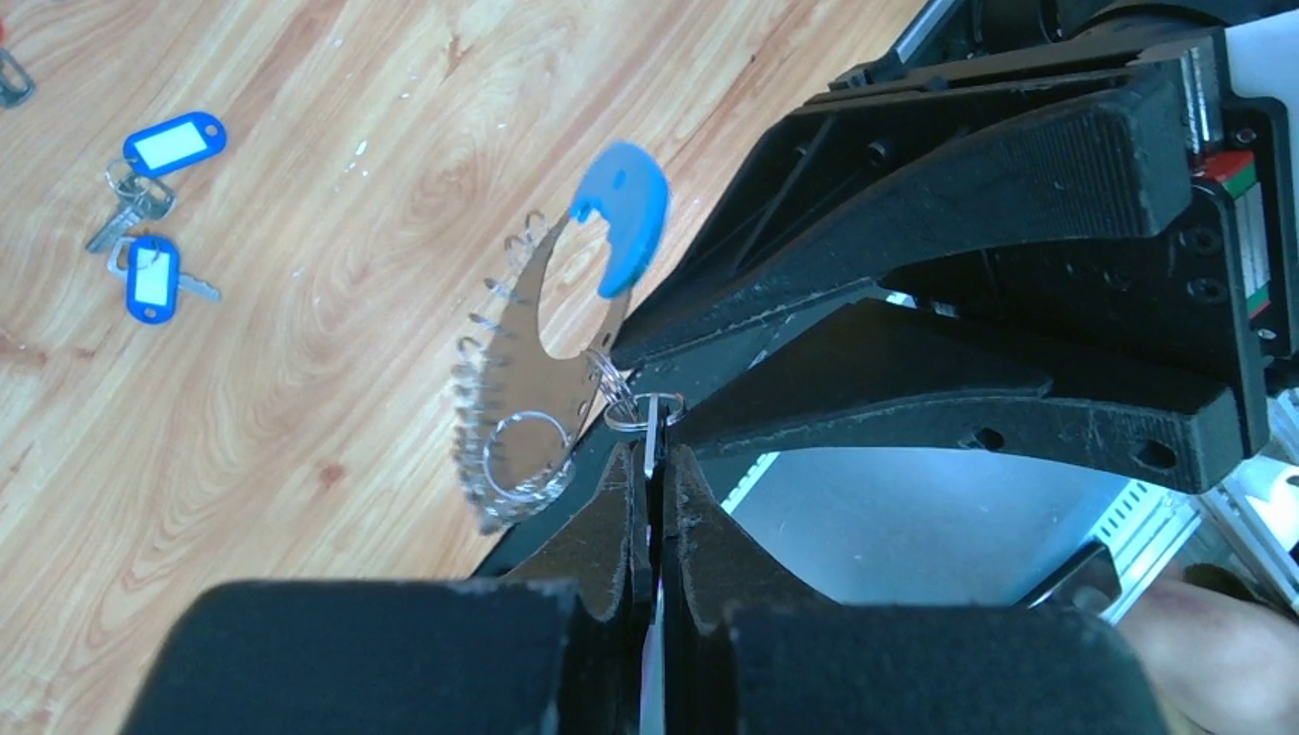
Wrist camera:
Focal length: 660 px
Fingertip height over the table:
28.9 cm
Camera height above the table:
42.1 cm
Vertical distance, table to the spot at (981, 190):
32.7 cm
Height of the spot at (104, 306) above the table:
0.0 cm
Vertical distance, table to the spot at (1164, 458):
34.0 cm
